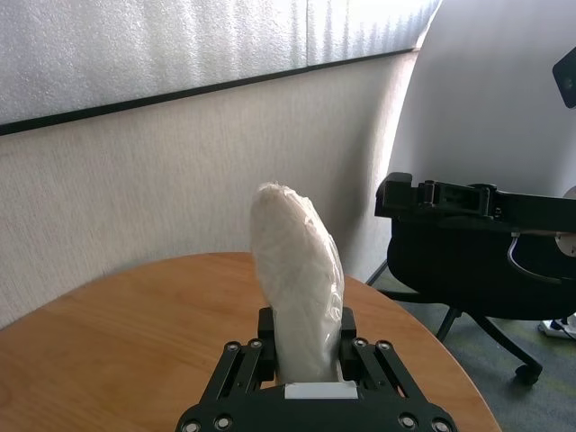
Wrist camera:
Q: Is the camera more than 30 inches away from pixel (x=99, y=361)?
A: No.
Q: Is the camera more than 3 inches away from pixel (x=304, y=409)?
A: Yes.
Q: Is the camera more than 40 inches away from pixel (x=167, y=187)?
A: No.
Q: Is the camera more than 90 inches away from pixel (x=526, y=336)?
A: No.
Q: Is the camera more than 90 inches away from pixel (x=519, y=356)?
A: No.
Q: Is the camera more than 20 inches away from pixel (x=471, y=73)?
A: Yes.
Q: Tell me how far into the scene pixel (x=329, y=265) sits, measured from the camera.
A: About 6.6 inches.
